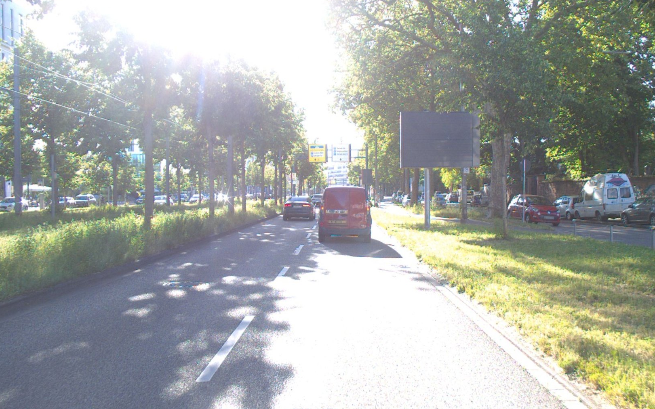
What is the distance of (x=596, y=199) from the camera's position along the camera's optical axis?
36853mm

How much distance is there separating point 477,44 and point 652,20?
957 cm

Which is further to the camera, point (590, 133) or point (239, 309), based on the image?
point (590, 133)

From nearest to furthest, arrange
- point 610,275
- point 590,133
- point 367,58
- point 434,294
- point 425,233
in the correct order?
point 434,294 → point 610,275 → point 425,233 → point 367,58 → point 590,133

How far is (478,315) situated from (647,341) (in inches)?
104

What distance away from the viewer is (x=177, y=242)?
1726 cm

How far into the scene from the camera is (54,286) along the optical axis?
9956 mm

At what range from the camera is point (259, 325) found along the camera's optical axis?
785cm

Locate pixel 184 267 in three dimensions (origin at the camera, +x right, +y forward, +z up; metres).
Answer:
(-3.08, 14.19, -1.29)

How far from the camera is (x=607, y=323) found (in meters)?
7.18

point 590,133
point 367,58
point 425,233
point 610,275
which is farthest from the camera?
point 590,133

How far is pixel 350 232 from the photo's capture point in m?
20.5

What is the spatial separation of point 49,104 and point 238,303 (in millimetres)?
32175

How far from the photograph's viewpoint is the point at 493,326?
785cm

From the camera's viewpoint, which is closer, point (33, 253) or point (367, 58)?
point (33, 253)

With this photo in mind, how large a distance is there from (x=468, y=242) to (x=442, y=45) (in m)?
5.66

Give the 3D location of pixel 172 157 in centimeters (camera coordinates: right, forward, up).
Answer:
(-1609, 6861, 469)

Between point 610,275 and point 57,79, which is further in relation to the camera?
point 57,79

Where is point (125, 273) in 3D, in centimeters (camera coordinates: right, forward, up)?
(-390, 1276, -126)

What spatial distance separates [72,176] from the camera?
68.5m

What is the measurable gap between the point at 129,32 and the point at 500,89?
1036cm

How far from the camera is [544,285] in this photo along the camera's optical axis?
10.7 metres

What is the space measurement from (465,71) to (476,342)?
13.5 m
